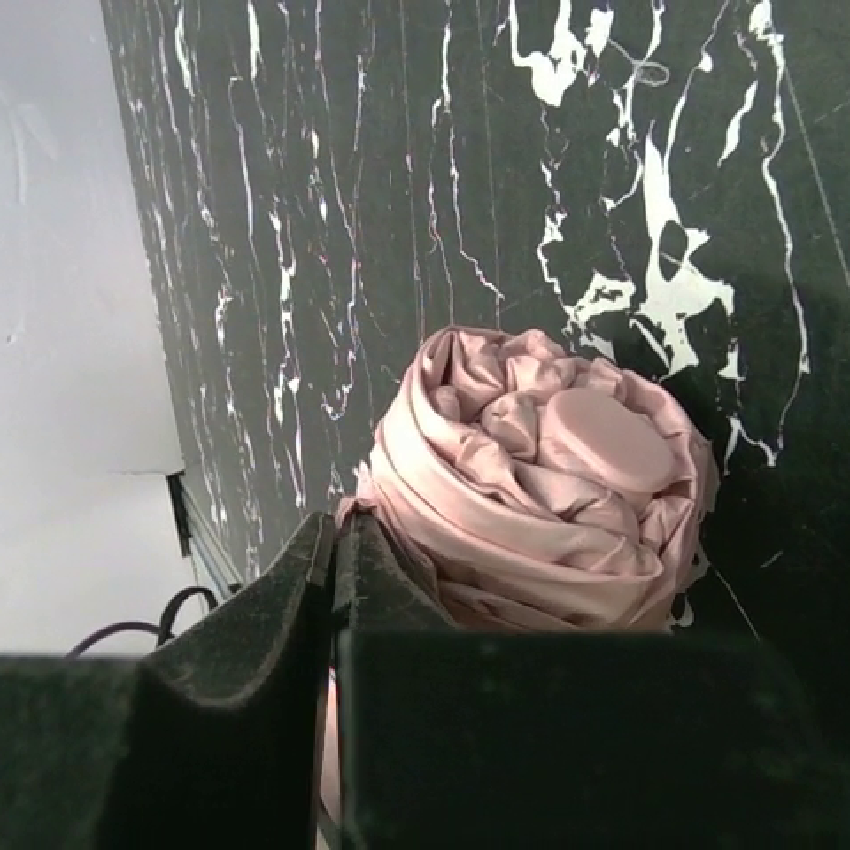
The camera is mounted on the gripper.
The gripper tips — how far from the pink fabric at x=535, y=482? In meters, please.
The distance from the fingertips to the pink fabric at x=535, y=482 is 0.044 m.
